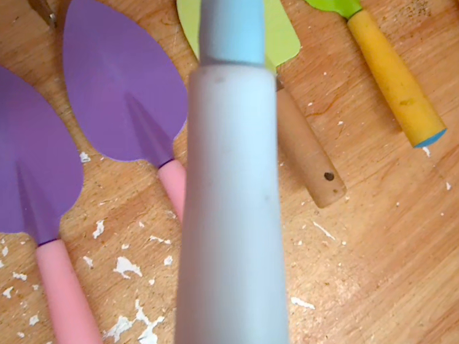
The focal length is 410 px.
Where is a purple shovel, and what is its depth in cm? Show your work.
Pixel: (129, 95)
Opposite edges: (86, 137), (179, 75)
Size in the image = √((179 − 86)² + (137 − 75)²) = 112 px
Physical size ≈ 7.2 cm
Depth = focal length × physical size ÷ size in the image = 410 × 7.2 ÷ 112 = 26.4 cm
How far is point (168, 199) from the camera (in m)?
0.28
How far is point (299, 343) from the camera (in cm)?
30.1
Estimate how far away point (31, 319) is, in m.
0.26
